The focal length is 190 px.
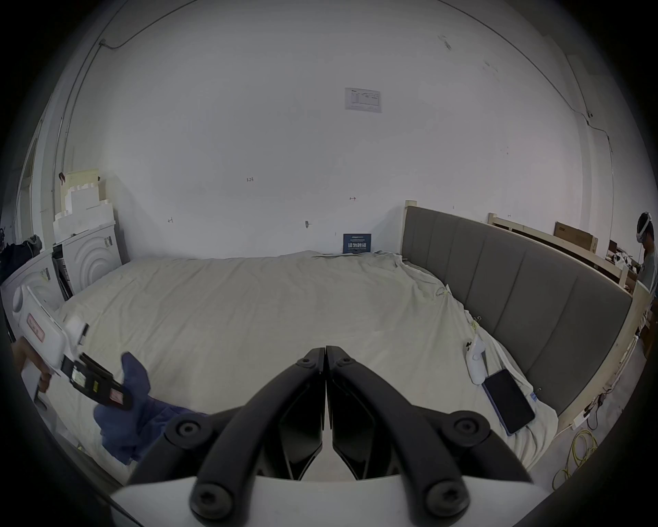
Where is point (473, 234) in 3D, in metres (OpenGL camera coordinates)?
(0.474, 0.097, -0.524)

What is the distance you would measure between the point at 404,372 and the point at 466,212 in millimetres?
1340

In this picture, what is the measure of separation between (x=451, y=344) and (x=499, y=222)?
4.375 feet

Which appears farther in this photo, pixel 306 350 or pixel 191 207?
pixel 191 207

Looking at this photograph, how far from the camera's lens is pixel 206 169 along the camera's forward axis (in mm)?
970

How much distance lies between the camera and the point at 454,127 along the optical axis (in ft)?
3.134

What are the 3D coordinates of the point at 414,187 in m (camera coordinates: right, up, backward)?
(0.546, 0.488, -1.115)

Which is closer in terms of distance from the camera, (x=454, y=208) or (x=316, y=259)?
(x=316, y=259)

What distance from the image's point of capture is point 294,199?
1098 millimetres

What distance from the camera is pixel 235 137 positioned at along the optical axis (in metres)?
0.921

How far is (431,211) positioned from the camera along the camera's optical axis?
80.2cm

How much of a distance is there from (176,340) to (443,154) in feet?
5.448

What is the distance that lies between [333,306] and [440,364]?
0.369m

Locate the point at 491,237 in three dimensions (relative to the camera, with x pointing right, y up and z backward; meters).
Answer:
(0.479, 0.077, -0.443)

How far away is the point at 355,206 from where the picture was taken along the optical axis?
3.731ft

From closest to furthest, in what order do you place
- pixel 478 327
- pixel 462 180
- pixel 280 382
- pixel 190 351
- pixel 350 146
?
1. pixel 280 382
2. pixel 190 351
3. pixel 478 327
4. pixel 350 146
5. pixel 462 180

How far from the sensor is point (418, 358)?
0.405 meters

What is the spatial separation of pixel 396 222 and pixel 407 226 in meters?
0.154

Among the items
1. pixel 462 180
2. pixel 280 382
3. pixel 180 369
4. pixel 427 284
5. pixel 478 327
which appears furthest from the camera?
pixel 462 180

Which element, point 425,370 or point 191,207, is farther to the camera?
point 191,207

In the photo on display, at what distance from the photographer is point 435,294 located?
0.642 metres

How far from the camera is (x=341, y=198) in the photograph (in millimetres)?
1116

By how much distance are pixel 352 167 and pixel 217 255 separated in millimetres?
1026
